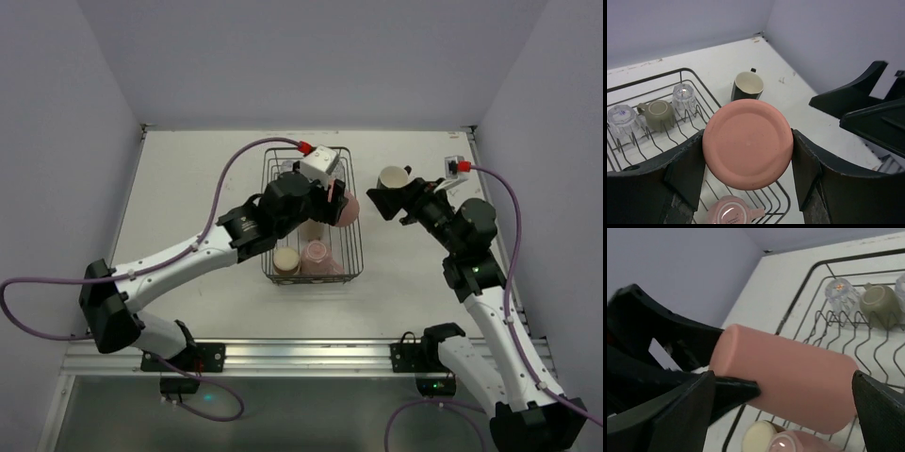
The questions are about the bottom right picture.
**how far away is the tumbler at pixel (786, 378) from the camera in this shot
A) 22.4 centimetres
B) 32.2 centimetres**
A) 22.4 centimetres

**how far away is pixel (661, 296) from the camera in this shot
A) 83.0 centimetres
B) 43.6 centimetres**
A) 83.0 centimetres

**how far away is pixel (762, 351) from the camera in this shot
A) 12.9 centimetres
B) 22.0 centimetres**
B) 22.0 centimetres

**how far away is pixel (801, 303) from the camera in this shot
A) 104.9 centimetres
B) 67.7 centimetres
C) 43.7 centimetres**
B) 67.7 centimetres

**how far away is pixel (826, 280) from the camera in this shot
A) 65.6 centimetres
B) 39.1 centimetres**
A) 65.6 centimetres

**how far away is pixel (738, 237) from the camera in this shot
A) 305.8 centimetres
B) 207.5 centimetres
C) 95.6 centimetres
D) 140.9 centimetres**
C) 95.6 centimetres

